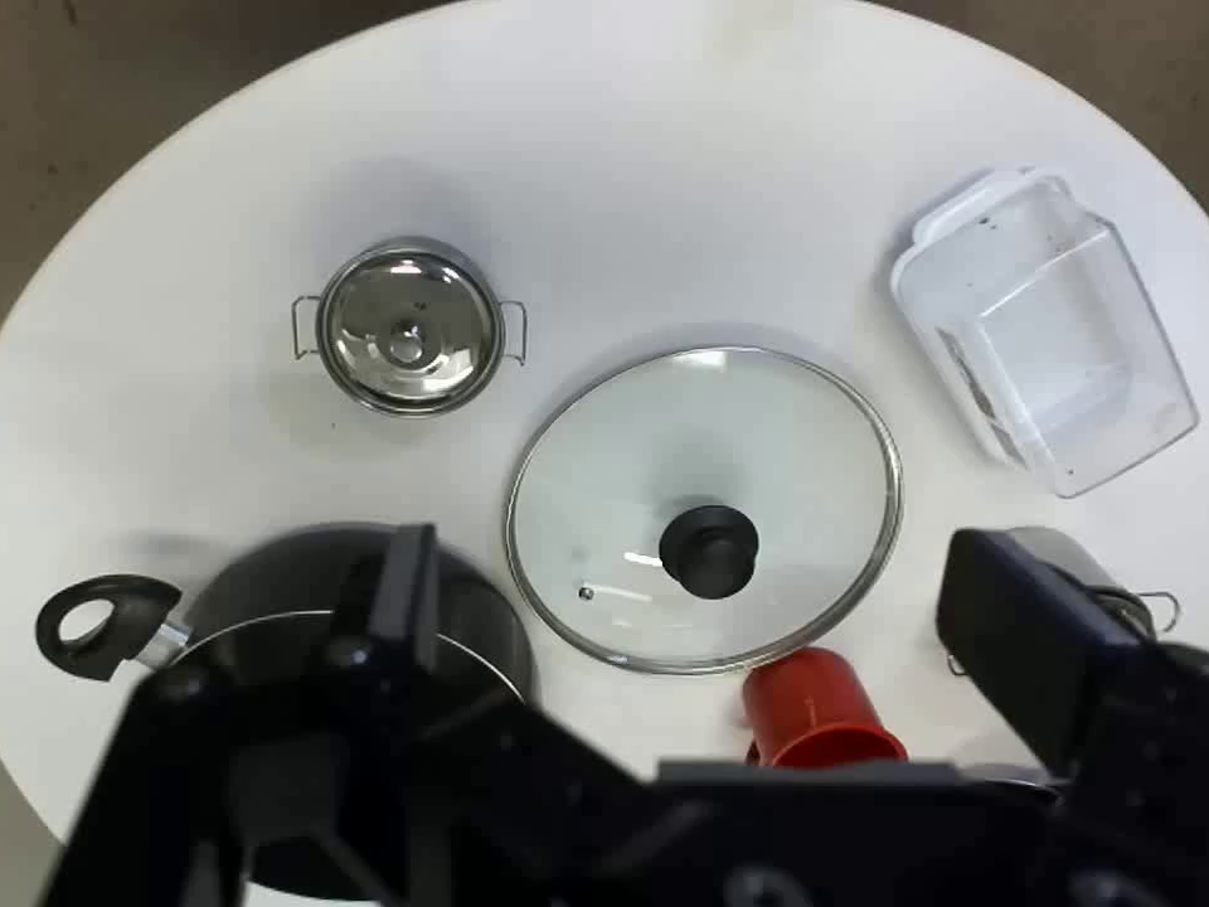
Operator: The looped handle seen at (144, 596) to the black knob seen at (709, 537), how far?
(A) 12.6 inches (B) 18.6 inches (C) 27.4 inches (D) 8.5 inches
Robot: (A)
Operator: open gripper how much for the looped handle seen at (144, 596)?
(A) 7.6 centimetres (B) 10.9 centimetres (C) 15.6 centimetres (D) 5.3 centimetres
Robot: (D)
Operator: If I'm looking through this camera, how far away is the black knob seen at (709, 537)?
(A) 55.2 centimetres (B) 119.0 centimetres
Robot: (A)
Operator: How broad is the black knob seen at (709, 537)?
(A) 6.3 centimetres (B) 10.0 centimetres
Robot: (A)
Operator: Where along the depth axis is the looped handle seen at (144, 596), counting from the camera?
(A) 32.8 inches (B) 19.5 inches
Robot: (B)
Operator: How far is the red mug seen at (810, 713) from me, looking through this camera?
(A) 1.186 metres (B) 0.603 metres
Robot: (B)
